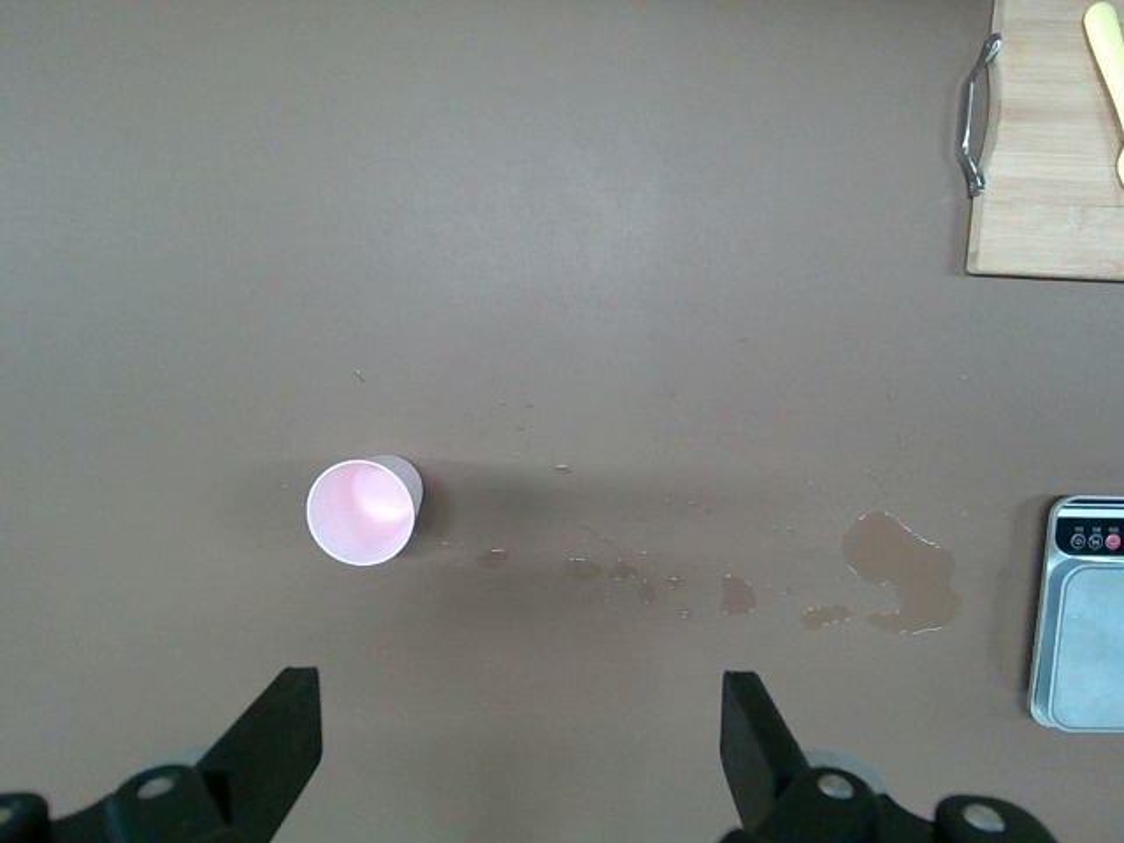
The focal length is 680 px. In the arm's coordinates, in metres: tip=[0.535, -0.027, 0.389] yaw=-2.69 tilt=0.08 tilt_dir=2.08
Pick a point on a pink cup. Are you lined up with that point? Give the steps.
Pink cup: at (364, 501)
Where the gripper would land: (552, 426)
Error right in the image ≈ -0.155 m
Error up in the image ≈ -0.056 m
Image right, in the arm's axes = (cos(yaw), sin(yaw)) = (cos(-2.69), sin(-2.69)) = (-0.900, -0.436)
Image up, in the arm's axes = (-sin(yaw), cos(yaw)) = (0.436, -0.900)
Move = error right × image right + error up × image up = -0.155 × (-0.900, -0.436) + (-0.056) × (0.436, -0.900) = (0.115, 0.118) m
New position = tip + move = (0.535, -0.027) + (0.115, 0.118) = (0.650, 0.091) m
Length of the move = √(0.115² + 0.118²) = 0.165 m
Lined up (within 0.02 m)? 0.165 ≥ 0.02, so no
